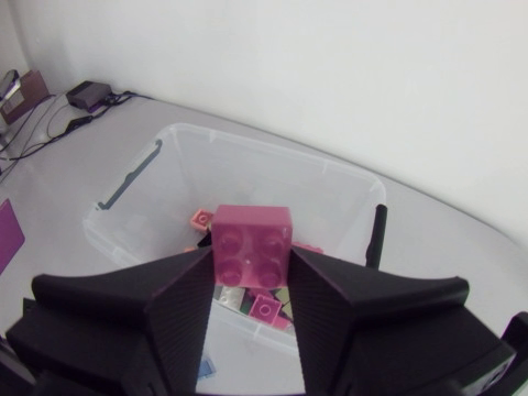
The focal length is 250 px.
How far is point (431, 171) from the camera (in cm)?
41.7
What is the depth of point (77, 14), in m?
0.619
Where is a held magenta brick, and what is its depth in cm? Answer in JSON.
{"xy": [254, 238], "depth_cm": 9.4}
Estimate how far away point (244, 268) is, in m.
0.097
